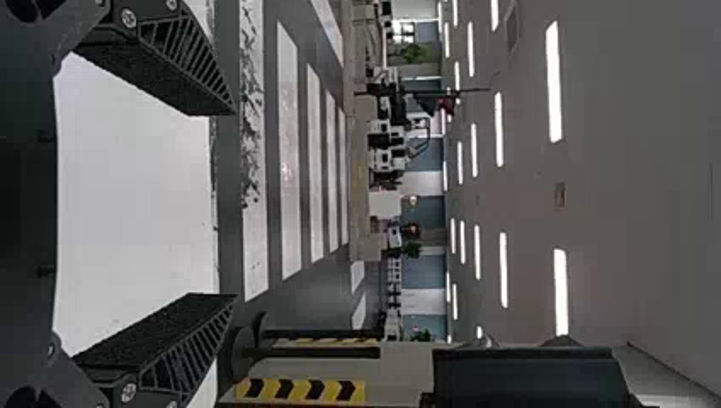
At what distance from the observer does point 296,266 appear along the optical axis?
356.5 cm

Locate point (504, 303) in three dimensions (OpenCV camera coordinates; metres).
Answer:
(2.336, 1.715, 6.241)

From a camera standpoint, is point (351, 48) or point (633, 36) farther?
point (351, 48)

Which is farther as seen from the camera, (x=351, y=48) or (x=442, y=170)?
(x=442, y=170)

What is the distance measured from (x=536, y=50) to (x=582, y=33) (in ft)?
4.055

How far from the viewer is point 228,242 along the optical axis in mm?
2238

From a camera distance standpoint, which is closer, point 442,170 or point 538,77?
point 538,77

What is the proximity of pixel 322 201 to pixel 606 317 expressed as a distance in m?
3.155

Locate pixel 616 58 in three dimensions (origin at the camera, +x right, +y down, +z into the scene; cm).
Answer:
(189.7, -109.3, 277.7)

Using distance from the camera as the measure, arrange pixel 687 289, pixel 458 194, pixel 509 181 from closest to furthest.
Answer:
pixel 687 289
pixel 509 181
pixel 458 194

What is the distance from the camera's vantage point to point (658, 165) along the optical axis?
2349 millimetres

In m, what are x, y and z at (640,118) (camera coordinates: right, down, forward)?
(1.884, -0.581, 2.518)

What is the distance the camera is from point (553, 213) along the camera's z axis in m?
4.076

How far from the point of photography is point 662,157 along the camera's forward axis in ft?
7.582

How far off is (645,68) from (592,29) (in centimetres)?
89.9

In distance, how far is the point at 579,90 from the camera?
11.122 feet

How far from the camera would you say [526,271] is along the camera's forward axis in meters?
5.085

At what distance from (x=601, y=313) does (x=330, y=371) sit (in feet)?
7.659

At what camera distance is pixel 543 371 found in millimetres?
1444

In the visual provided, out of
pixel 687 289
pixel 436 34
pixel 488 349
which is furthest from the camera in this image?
pixel 436 34

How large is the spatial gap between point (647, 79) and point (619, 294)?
159.1 cm

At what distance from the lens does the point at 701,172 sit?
2.008 metres

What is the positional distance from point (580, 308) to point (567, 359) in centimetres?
240.5
